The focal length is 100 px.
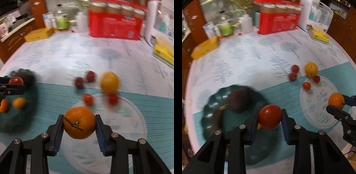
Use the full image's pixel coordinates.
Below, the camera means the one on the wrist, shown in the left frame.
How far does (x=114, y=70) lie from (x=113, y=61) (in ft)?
0.169

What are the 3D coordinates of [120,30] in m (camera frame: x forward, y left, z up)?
(0.397, -0.172, 0.281)

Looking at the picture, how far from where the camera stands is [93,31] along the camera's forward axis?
0.418 metres

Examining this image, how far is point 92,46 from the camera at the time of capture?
0.392 meters

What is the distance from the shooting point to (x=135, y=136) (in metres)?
0.179

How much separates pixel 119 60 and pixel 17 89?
1.076ft

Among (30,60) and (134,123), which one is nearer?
(134,123)

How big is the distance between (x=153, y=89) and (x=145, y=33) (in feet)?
1.264

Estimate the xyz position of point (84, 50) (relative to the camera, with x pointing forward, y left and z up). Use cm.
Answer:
(37.2, 0.6, 15.0)

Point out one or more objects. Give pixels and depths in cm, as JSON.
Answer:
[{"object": "orange", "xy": [79, 122], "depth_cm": 9.2}]

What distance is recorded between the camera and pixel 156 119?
7.77 inches

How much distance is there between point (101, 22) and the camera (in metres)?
0.364

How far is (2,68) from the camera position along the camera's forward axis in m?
0.360

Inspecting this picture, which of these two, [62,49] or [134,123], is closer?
[134,123]

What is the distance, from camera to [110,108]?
22.4cm

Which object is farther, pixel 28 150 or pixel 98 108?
pixel 98 108

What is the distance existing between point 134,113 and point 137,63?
20.7cm

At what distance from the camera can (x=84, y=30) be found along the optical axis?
1.625 feet
